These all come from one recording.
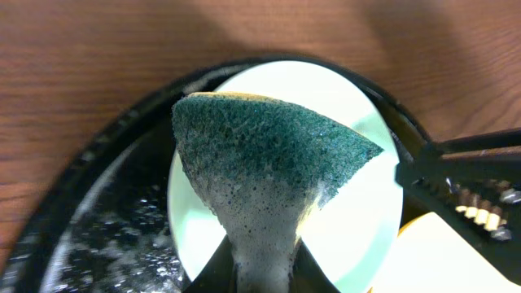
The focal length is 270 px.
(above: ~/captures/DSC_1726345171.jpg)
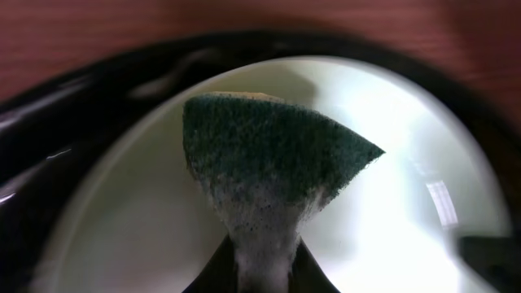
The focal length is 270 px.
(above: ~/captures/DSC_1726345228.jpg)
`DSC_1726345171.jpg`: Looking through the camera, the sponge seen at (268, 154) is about 7.7cm away.
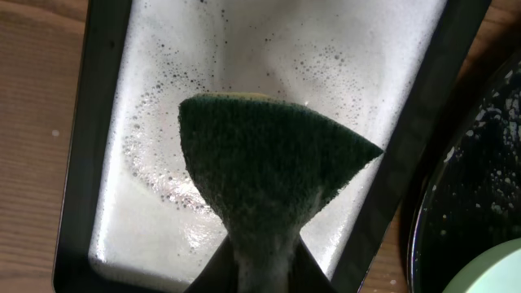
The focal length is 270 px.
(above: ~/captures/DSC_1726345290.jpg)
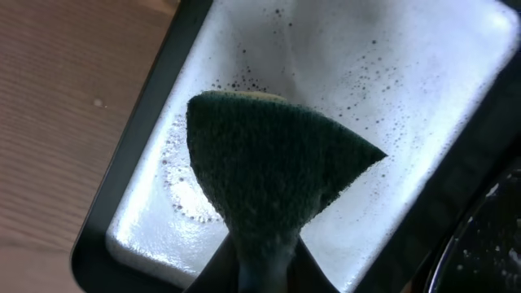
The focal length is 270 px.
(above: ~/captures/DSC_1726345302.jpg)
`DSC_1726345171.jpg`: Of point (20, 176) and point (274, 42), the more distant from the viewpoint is point (274, 42).
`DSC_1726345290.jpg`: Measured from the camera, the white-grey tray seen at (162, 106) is 16.8cm away.
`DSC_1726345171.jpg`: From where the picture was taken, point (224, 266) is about 7.0cm away.
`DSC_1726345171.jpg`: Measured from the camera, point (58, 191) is 14.4cm away.
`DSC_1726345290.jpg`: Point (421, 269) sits 19.6cm from the camera.
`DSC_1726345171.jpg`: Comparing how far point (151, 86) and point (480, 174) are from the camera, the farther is point (151, 86).
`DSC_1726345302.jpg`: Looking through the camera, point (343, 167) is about 7.4cm away.
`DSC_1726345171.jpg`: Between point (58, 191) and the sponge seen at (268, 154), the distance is 13.4cm.
